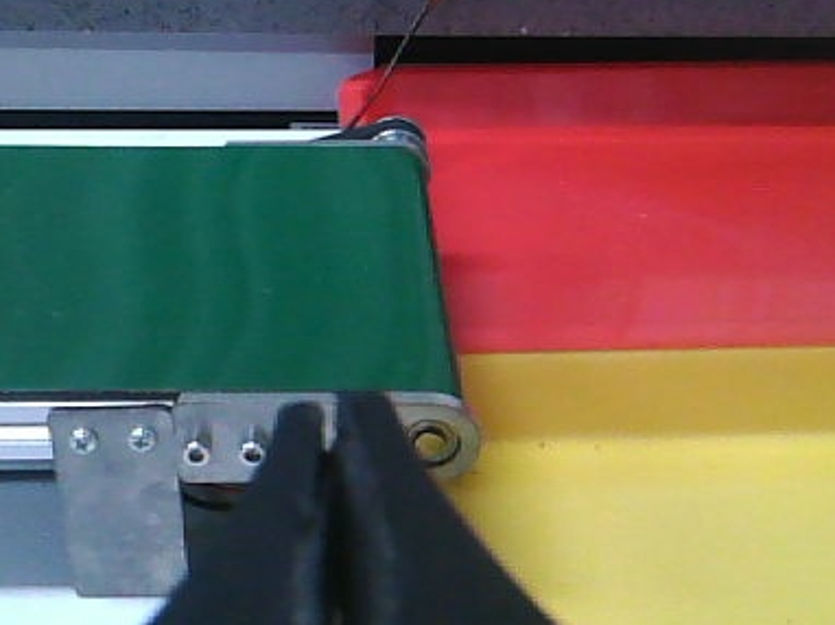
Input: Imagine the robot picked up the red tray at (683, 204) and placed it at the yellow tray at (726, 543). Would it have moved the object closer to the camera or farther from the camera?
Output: closer
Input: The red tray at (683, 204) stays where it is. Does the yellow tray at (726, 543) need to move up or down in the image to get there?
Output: up
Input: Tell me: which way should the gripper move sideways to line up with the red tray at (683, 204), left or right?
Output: right
